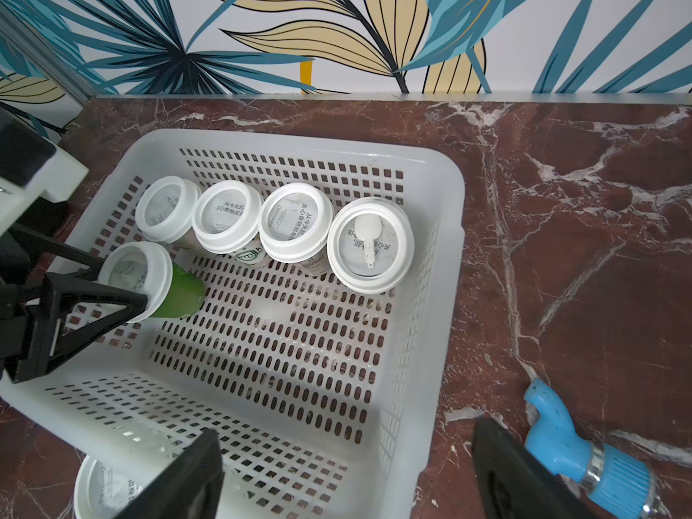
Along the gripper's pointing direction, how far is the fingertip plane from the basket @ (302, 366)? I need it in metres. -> 0.160 metres.
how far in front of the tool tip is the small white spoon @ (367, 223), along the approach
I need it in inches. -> Roughly 6.9 inches.
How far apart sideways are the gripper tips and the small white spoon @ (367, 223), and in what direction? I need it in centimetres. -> It comes to 1.5 centimetres right.
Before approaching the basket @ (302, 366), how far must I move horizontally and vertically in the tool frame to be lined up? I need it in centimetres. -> Shift 4.6 centimetres left and 12.9 centimetres down.
